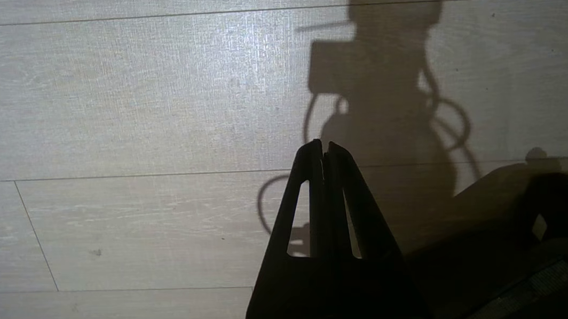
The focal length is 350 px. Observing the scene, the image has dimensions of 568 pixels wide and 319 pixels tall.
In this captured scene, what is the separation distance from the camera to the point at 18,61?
42.6 cm

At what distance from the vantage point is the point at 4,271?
55.3 cm

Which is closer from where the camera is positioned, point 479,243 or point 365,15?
point 365,15

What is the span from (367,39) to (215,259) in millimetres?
370

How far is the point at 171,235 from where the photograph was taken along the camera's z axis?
50.7 centimetres

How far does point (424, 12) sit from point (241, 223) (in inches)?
13.82

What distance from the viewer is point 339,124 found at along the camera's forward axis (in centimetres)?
43.6

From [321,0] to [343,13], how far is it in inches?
1.12

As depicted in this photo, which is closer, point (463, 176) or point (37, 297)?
point (463, 176)

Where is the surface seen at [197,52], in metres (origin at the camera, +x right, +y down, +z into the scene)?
(-0.100, -0.125, 0.411)

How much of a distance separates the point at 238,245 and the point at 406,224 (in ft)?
0.796

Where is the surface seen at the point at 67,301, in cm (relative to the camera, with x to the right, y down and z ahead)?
(-35.5, 23.3, 56.9)

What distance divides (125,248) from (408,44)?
0.480 metres

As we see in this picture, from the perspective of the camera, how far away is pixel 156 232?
1.663 ft

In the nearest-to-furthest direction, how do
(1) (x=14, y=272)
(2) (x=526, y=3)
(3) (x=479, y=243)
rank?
1. (2) (x=526, y=3)
2. (3) (x=479, y=243)
3. (1) (x=14, y=272)

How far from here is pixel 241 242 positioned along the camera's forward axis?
50.5 cm

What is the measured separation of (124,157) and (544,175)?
55.9 cm

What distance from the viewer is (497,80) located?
40.8cm

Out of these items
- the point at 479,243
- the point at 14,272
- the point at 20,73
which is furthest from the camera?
the point at 14,272

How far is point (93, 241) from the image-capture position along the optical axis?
0.519m

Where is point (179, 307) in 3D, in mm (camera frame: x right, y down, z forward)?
(-168, 240, 560)

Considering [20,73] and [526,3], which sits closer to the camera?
[526,3]

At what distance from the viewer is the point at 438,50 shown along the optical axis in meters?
0.399
